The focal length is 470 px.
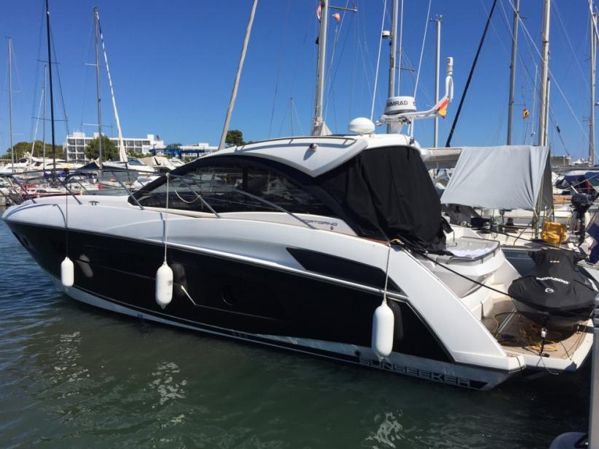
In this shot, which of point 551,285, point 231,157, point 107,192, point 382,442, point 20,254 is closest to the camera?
point 382,442

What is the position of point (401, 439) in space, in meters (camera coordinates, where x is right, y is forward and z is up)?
(0.78, 3.62, -1.66)

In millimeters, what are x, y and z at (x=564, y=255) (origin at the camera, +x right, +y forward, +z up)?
(2626, 4667, -308)

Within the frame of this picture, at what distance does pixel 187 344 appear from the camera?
524cm

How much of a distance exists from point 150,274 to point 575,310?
4.31 meters

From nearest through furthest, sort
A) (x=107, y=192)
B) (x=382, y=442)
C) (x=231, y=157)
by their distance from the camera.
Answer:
(x=382, y=442) < (x=231, y=157) < (x=107, y=192)

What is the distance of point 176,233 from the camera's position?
5086 mm

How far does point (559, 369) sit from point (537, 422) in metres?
0.46

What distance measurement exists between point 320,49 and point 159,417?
6.02 meters

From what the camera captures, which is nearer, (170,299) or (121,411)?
(121,411)

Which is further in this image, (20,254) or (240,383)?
(20,254)

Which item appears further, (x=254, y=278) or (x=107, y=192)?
(x=107, y=192)

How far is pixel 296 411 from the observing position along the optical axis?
3.97 metres

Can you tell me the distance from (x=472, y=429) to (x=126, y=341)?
3737mm

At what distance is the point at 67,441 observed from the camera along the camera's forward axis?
3.57 metres

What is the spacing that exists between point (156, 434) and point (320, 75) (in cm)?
585

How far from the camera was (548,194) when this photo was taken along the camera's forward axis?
8004mm

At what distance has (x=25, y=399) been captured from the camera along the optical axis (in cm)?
416

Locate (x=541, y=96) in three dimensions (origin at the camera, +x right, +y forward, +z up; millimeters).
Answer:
(5835, 11337, 3077)

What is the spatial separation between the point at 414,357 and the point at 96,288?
4.09 meters

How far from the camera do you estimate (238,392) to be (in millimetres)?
4259

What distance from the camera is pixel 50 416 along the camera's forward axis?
390 cm

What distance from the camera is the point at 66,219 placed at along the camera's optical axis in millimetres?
5863
